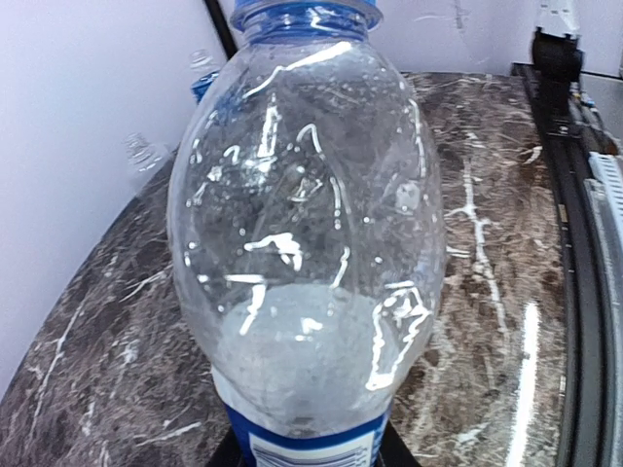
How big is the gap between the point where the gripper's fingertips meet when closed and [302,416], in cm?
4.7

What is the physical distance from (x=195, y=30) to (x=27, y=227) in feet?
2.000

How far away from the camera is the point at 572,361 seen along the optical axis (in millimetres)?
218

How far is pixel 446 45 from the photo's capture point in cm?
63.4

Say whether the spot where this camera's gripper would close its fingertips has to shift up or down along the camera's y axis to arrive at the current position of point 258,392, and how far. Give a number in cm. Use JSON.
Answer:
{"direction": "up", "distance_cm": 2.7}

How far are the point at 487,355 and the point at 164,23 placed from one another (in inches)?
33.63

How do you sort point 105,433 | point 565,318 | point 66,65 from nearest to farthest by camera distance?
point 565,318 < point 105,433 < point 66,65

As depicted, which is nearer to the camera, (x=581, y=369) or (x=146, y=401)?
(x=581, y=369)

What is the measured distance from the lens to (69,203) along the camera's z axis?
1.663ft

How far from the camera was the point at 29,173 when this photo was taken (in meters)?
0.426

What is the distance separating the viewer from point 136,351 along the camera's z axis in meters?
0.358

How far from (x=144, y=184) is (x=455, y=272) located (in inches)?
14.57

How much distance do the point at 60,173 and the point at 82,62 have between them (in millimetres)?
214

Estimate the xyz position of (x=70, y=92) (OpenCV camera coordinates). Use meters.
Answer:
(-0.423, -0.257, 0.469)

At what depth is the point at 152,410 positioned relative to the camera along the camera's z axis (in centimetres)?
30.1

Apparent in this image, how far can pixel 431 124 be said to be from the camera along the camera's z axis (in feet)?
1.634

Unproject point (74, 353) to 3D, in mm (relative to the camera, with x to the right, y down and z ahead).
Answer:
(-327, 171, 380)

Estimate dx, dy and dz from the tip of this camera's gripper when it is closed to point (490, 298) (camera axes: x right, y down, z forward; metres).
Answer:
(0.179, 0.008, 0.195)

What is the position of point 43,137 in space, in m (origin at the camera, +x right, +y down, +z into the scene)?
(-0.449, -0.166, 0.440)

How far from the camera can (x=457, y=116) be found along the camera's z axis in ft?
1.630

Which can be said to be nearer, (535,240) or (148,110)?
(535,240)

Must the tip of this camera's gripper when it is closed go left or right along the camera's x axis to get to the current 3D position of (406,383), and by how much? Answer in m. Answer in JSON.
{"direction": "right", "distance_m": 0.087}

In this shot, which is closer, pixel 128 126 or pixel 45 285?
pixel 45 285

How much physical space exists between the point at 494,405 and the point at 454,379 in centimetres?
4.3

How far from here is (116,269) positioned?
1.544 feet

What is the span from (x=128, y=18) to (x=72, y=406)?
0.713m

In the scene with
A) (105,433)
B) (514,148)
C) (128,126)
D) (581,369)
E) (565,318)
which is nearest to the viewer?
(581,369)
